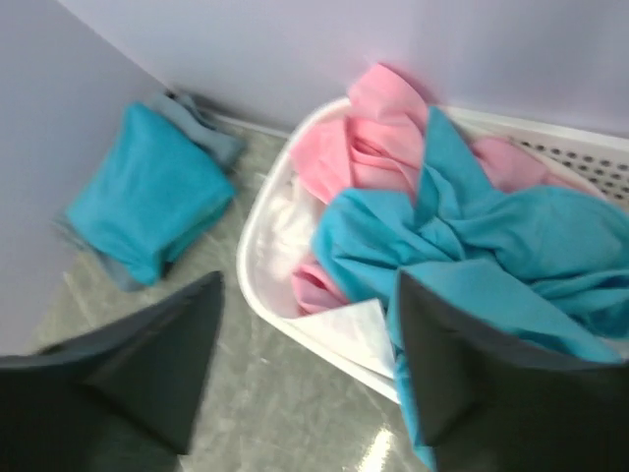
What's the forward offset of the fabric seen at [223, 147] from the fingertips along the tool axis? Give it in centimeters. 34.9 centimeters.
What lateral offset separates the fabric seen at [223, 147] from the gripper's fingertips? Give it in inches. Left by 5.3 inches.
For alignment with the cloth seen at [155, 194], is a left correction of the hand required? Yes.
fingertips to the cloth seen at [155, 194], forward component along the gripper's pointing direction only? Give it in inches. 11.0 inches.
